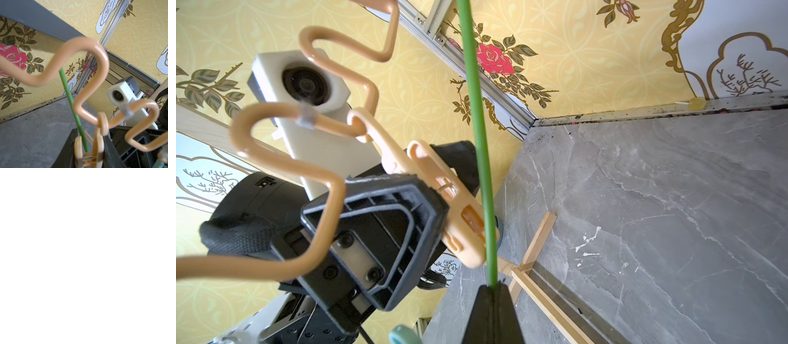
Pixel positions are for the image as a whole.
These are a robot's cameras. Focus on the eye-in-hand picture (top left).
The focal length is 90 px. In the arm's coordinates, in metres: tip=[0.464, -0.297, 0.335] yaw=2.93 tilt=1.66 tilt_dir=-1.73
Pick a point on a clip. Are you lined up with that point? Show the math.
Clip: pixel (100, 139)
Spot straight below the gripper: (87, 134)
Gap right in the picture ~ 0.002 m
Gap up in the picture ~ -0.018 m
Picture right, in the arm's axes = (cos(yaw), sin(yaw)) = (cos(2.93), sin(2.93)) = (-0.978, 0.210)
Picture up, in the arm's axes = (-sin(yaw), cos(yaw)) = (-0.210, -0.978)
Move = gap right * picture right + gap up * picture up = 0.002 * (-0.978, 0.210) + (-0.018) * (-0.210, -0.978) = (0.002, 0.018) m
New position = tip + move = (0.464, -0.297) + (0.002, 0.018) = (0.466, -0.279) m
Length of the move = sqrt(0.002**2 + 0.018**2) = 0.018 m
Lined up (within 0.02 m)? 0.018 < 0.02, so yes
